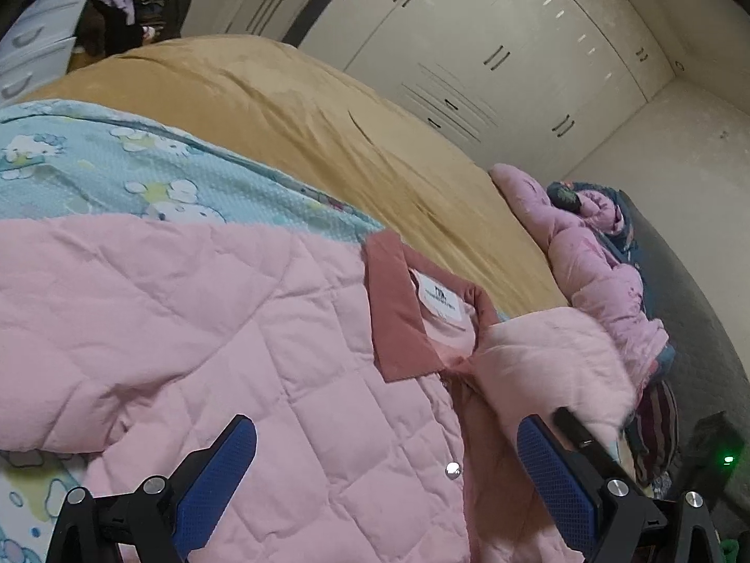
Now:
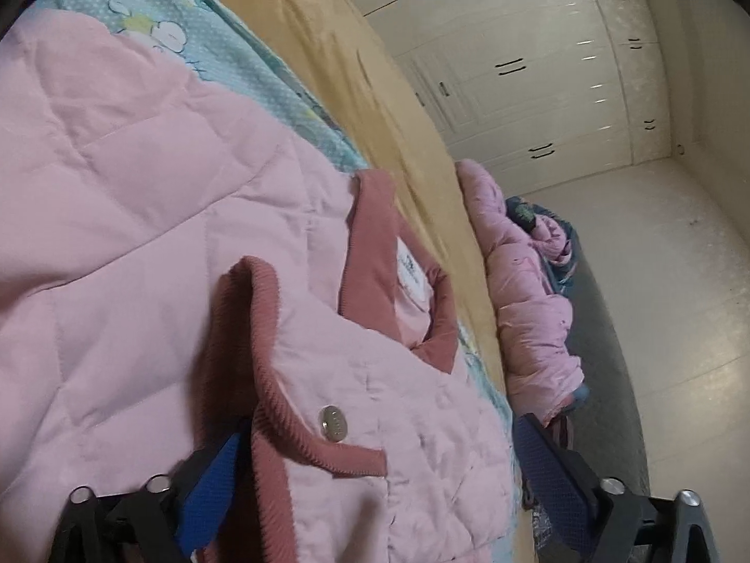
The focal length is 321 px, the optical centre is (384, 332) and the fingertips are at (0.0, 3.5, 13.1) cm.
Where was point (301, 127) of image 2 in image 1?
[313, 219]
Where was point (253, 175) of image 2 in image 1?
[278, 280]
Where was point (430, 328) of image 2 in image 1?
[476, 341]
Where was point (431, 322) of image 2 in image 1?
[476, 336]
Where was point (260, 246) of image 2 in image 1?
[299, 325]
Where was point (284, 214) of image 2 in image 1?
[310, 298]
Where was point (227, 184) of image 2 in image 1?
[262, 293]
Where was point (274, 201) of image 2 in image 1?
[299, 292]
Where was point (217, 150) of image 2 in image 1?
[248, 273]
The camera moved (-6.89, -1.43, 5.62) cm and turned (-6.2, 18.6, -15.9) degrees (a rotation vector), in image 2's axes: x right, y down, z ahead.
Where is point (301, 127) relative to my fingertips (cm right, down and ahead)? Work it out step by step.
In image 1: (313, 219)
Lens distortion: too large to triangulate
Depth by eye ≈ 24.2 cm
Right of the camera ≈ -7.5 cm
Down from the camera ≈ -18.7 cm
Offset = (right, down, depth) - fingertips = (-7.5, -18.7, 24.2) - (0.0, 3.5, 13.1) = (-7.5, -22.2, 11.1) cm
Between the fingers? no
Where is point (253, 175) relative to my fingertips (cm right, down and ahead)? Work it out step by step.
In image 1: (278, 280)
Lens distortion: too large to triangulate
Depth by eye ≈ 14.6 cm
Right of the camera ≈ -7.0 cm
Down from the camera ≈ -8.4 cm
Offset = (right, down, depth) - fingertips = (-7.0, -8.4, 14.6) - (0.0, 3.5, 13.1) = (-7.0, -11.9, 1.5) cm
Between the fingers? no
